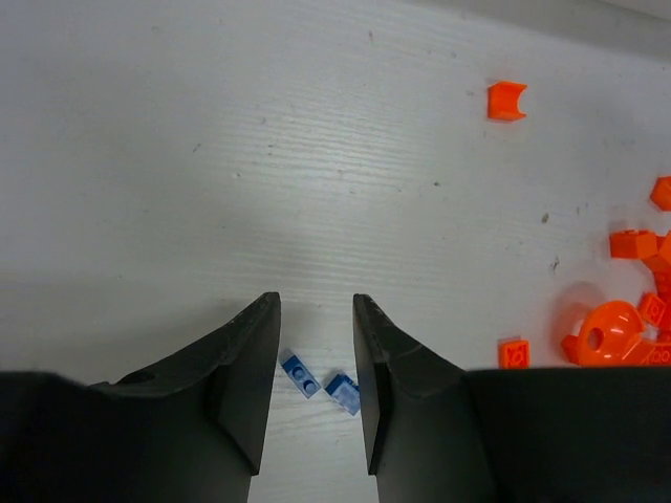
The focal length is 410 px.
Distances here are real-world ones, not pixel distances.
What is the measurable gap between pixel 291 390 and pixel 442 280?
8.9 centimetres

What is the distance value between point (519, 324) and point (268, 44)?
7.27 inches

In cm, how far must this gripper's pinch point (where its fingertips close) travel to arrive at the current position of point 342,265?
3.8

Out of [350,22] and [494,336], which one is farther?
[494,336]

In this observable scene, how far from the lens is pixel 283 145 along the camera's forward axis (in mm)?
173

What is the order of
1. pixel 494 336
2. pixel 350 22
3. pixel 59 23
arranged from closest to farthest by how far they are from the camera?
1. pixel 59 23
2. pixel 350 22
3. pixel 494 336

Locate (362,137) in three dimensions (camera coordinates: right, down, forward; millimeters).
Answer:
(11, -54, 184)

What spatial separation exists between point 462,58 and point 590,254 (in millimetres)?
133

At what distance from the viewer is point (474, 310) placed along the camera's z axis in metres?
0.210

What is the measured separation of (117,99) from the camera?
15.1 centimetres

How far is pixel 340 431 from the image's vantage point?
0.621 feet

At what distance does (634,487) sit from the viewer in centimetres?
2.9

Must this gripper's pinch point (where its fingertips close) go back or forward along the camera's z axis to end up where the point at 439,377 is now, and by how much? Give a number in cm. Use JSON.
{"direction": "back", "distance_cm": 7.5}

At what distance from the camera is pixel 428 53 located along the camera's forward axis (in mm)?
192

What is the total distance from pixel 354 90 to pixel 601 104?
0.494 ft

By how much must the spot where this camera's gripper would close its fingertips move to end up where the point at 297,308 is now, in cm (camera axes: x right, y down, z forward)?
(-1.2, 0.6, 2.9)

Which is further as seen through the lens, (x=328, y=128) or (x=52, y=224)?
(x=328, y=128)

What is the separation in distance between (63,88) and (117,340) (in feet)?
0.308

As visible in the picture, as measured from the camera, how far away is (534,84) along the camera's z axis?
21.4 cm

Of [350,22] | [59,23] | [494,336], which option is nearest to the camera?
[59,23]

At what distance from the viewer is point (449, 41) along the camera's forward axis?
0.641 ft

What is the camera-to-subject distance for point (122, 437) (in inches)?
1.85

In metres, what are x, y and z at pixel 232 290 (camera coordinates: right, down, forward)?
(-0.044, 0.014, 0.169)

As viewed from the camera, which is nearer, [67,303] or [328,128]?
[67,303]

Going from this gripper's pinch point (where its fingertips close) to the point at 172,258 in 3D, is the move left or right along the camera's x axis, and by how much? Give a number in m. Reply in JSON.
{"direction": "left", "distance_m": 0.059}

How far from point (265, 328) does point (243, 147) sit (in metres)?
0.083

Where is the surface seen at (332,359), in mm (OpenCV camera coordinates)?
(-2, 46, 186)
